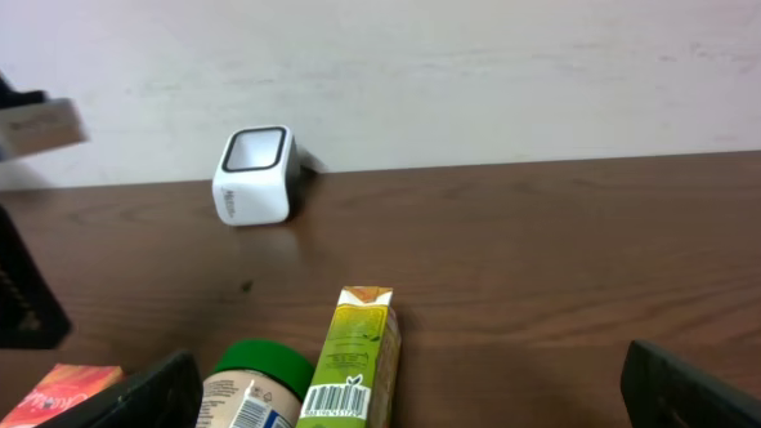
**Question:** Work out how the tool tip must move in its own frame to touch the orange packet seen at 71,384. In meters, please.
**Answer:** 0.224 meters to the left, then 0.138 meters down, then 0.136 meters forward

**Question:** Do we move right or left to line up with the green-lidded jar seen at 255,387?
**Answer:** left

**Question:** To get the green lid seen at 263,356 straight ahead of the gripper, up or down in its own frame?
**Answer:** down

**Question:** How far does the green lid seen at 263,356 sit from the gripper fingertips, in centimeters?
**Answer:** 16.8 centimeters

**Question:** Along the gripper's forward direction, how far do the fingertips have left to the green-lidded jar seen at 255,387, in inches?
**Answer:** 3.7 inches

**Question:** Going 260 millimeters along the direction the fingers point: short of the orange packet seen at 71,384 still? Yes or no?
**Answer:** no

